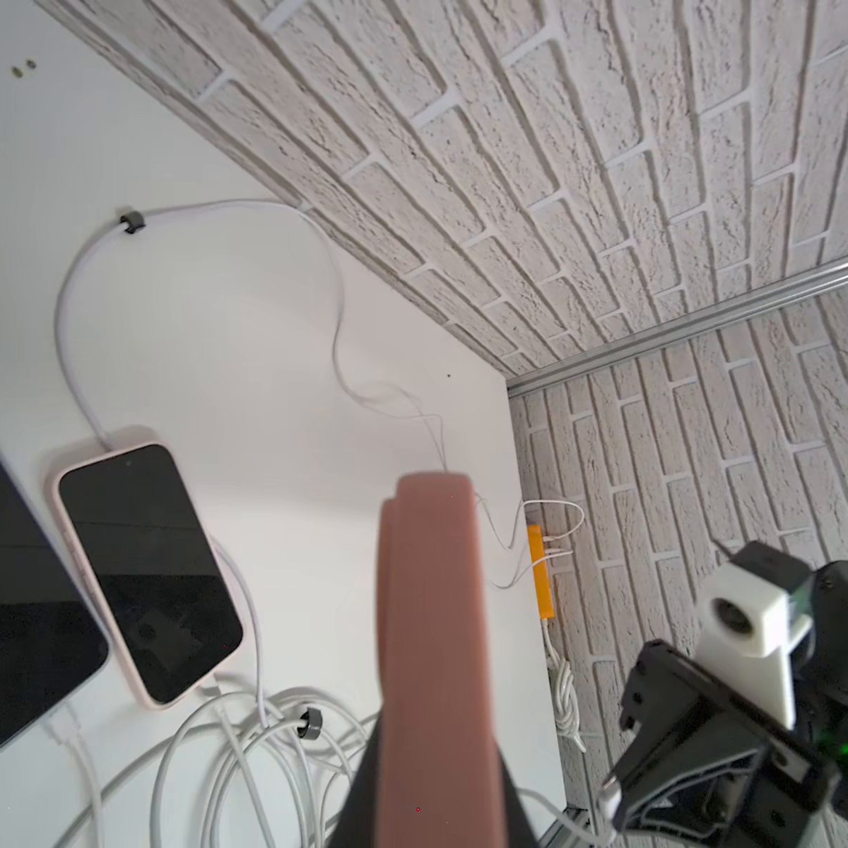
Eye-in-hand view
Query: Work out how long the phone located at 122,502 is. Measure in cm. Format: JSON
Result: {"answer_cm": 15.0}
